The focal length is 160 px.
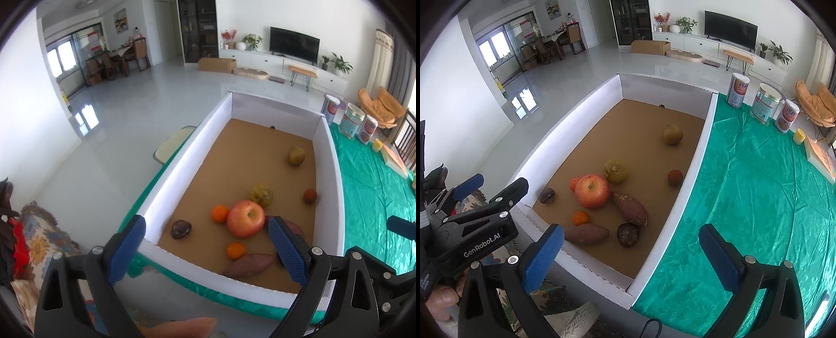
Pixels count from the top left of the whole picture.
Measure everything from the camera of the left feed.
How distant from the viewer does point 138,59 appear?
3018mm

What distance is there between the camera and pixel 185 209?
1.036 feet

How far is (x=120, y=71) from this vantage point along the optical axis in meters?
3.142

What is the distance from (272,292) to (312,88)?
9.878 ft

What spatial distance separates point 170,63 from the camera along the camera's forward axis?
10.652ft

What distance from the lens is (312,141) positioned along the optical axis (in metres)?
0.428

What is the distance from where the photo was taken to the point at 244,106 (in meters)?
0.458

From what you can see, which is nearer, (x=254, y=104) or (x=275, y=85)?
(x=254, y=104)

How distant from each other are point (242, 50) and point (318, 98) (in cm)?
152.9

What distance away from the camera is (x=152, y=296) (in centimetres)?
58.5

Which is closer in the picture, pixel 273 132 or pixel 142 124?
pixel 273 132

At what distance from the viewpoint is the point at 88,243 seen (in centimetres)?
76.9

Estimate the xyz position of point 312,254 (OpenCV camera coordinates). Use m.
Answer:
(0.055, 0.042, 0.061)

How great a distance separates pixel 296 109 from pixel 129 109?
6.645ft

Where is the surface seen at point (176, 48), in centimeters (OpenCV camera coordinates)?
(-84.1, -356.1, 357.2)

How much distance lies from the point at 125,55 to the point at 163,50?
1.066 metres

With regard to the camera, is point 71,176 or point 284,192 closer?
point 284,192
